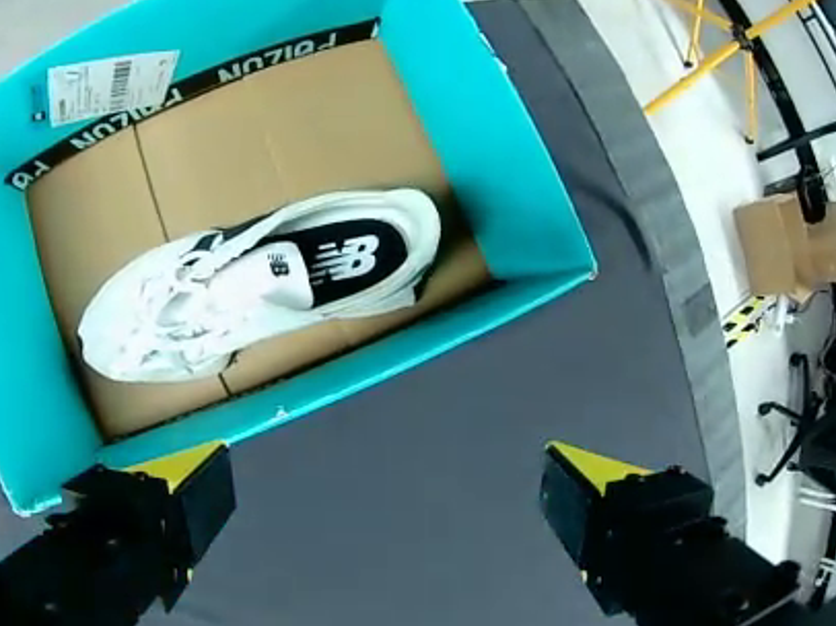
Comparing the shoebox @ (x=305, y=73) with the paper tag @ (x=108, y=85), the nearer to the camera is the paper tag.
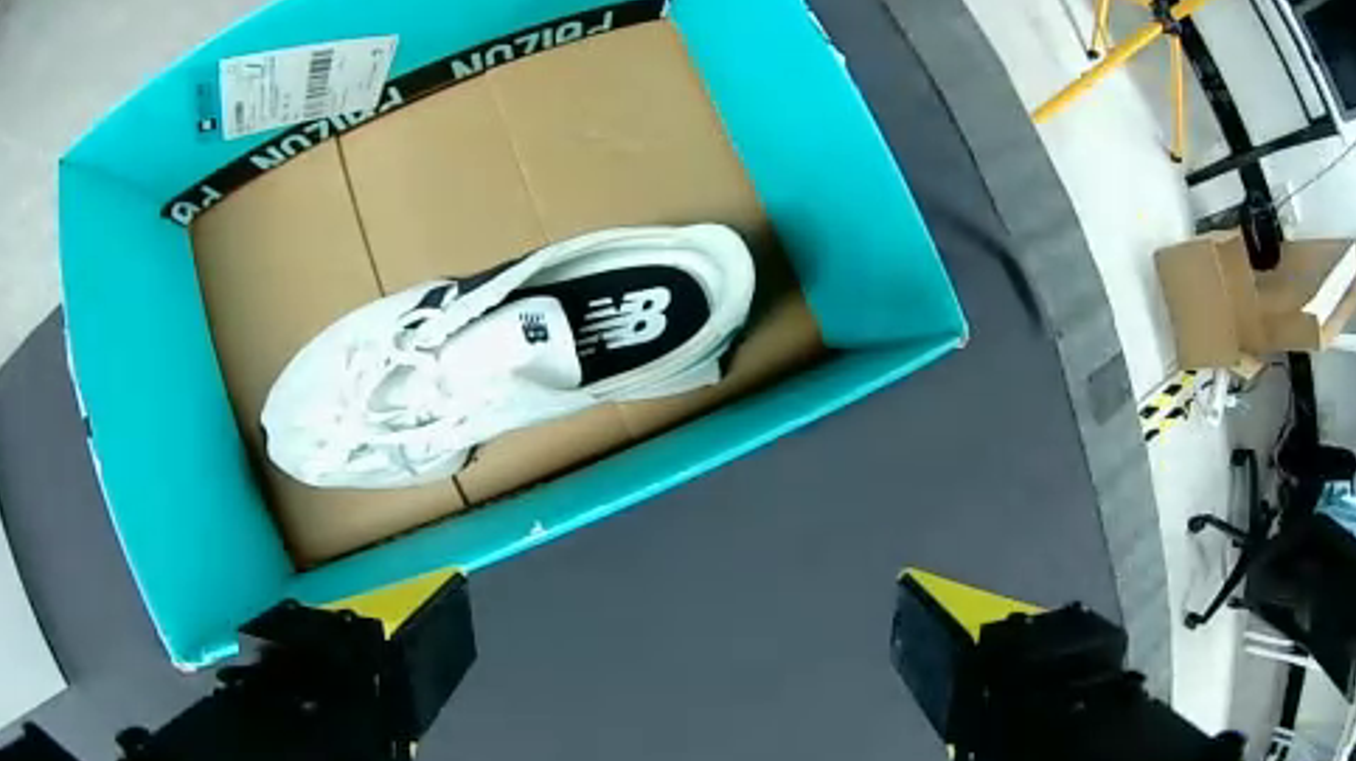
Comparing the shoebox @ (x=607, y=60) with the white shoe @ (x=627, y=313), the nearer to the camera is the white shoe.
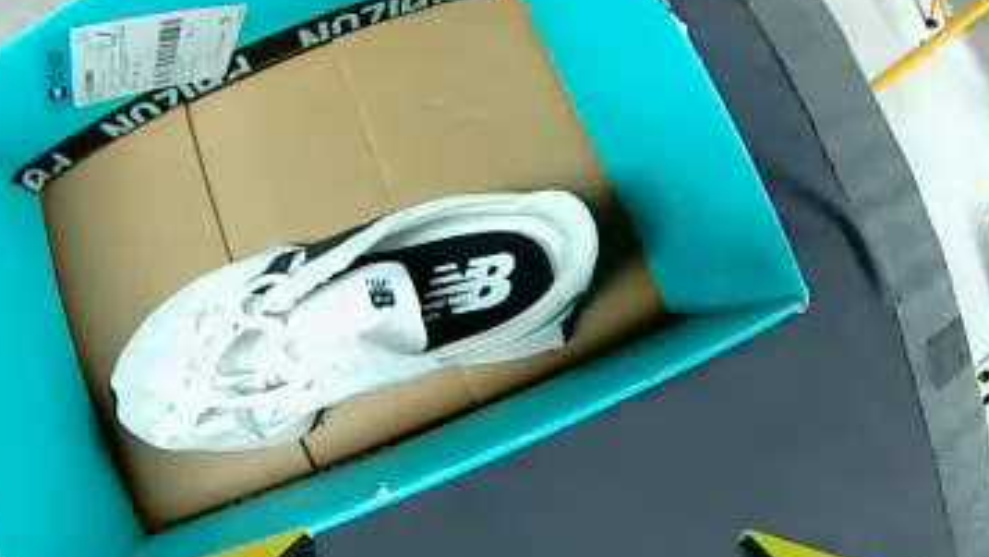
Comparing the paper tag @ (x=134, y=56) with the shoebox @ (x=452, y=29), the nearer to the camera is the paper tag.
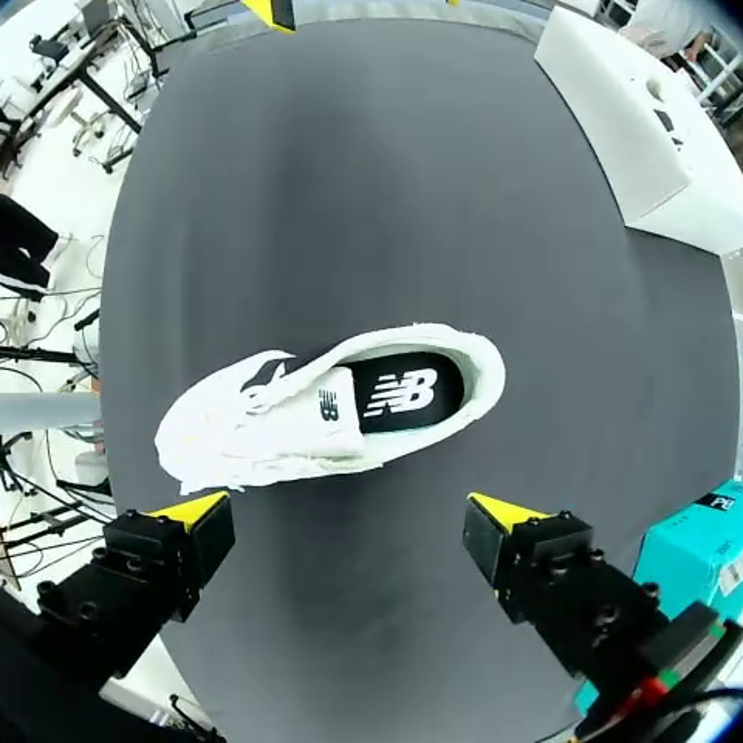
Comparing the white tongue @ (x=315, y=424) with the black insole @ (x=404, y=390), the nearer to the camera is the white tongue.
